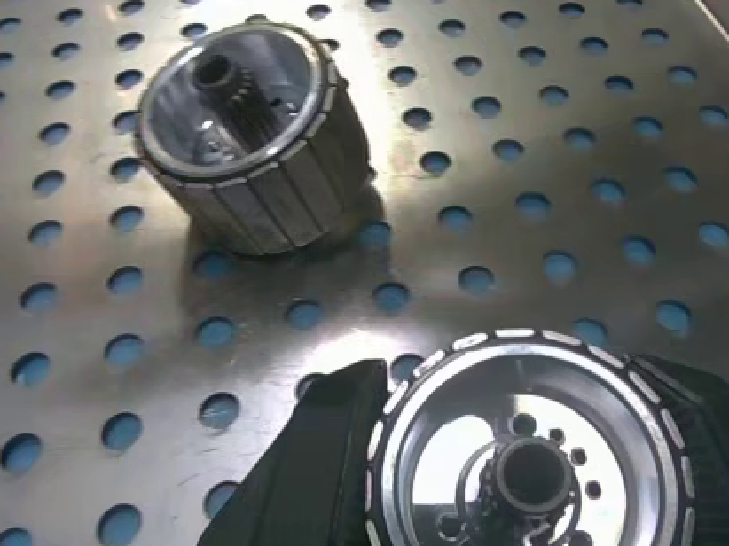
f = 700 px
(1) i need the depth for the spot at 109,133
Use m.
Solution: 0.153 m.
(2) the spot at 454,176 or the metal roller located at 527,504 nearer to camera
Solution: The metal roller located at 527,504.
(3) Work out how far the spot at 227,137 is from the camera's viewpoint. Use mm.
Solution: 118 mm.
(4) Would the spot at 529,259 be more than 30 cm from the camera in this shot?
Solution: No.
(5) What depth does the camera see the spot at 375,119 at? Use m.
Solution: 0.147 m.
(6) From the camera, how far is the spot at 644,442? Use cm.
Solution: 8.1 cm.
